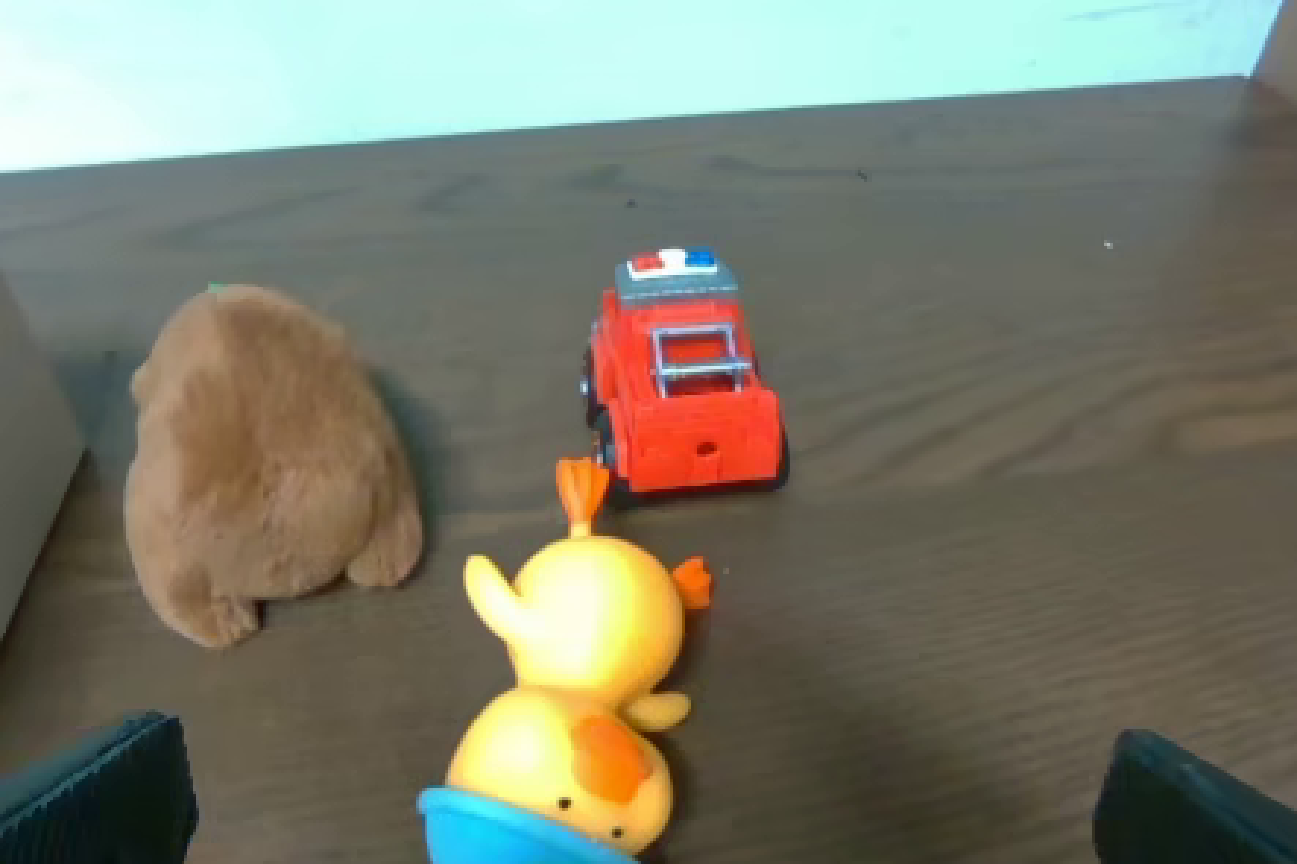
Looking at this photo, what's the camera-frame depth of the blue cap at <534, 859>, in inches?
Maybe 8.0 in.
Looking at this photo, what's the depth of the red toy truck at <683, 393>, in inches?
Maybe 12.0 in.
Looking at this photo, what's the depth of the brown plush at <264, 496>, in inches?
Maybe 10.9 in.
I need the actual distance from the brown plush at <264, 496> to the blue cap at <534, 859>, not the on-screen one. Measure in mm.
Estimated: 136 mm.
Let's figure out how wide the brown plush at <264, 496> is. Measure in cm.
My estimate is 7.9 cm.
